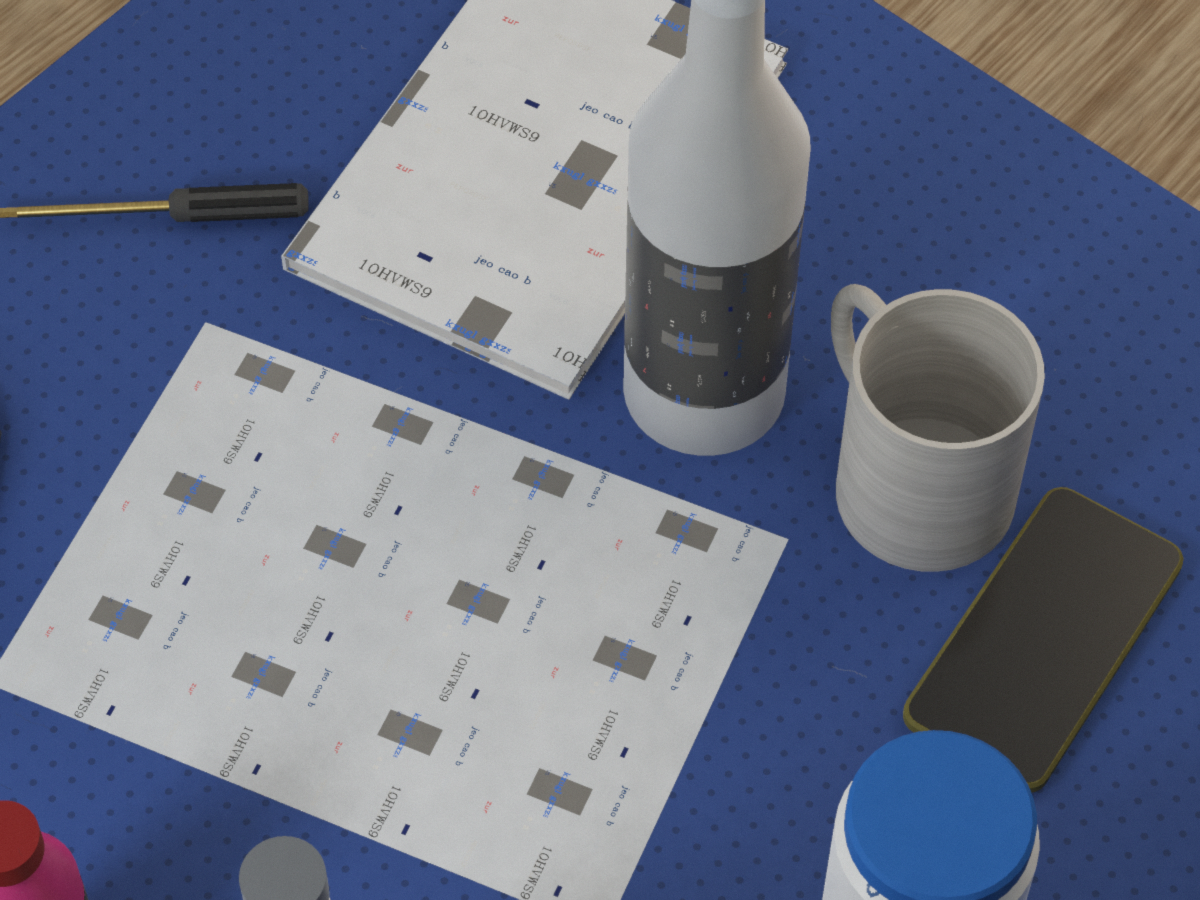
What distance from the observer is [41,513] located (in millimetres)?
1418

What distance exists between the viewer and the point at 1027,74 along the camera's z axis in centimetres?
253.3

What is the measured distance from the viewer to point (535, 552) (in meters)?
1.408

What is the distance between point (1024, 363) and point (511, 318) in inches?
9.86

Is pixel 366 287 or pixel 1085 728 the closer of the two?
pixel 1085 728

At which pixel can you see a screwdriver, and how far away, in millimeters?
(195, 204), 1491 millimeters

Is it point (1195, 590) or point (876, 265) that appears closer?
point (1195, 590)

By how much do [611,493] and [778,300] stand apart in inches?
5.25

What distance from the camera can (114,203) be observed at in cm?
149.7

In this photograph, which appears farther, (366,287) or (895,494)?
(366,287)

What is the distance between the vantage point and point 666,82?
1.272 m

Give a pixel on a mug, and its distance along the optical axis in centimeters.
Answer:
[939,395], 142.5 centimeters

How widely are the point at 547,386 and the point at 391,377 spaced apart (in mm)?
73

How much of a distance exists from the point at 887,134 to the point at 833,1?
88 mm

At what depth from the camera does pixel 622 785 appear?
1.346 meters

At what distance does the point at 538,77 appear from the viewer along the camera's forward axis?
1.538 m

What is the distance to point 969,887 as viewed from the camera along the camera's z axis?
1163 millimetres

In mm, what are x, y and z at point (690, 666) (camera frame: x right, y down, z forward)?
(40, 96, 1377)

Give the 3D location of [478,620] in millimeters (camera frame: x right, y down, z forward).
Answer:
(-54, 76, 1389)
